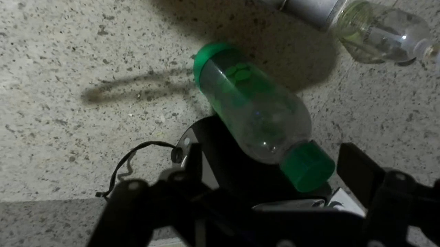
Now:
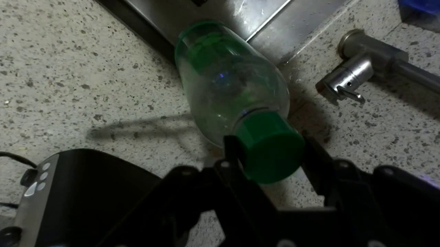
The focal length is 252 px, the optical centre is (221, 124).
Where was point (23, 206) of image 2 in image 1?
hidden
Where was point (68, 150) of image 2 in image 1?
[194, 123]
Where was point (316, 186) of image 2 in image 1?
on the gripper
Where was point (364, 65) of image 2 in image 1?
out of view
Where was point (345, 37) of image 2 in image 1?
out of view
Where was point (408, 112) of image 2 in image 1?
out of view
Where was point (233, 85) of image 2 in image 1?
moved
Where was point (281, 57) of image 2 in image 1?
out of view
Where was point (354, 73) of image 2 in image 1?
out of view
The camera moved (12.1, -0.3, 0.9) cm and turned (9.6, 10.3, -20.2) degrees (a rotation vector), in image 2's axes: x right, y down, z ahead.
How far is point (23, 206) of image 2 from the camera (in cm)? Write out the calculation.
Match in image 1: hidden, so can't triangulate
Estimated depth ≈ 37.1 cm
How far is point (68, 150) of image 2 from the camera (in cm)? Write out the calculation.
Match in image 1: (194, 123)
Lens distortion: small
Corrected for the turn = (194, 123) rotated by (-9.6, -10.3, 20.2) degrees = (142, 148)
Disparity in x = 142 - 68 = 74 px
Pixels from centre = 142 - 221 = -79 px
Depth = (focal length * move right - pixels from centre * move ahead) / disparity = (252 * 12.1 - (-79) * 0.9) / 74 = (3049.2 - (-71.1)) / 74 = 3120.3 / 74 = 42.2 cm
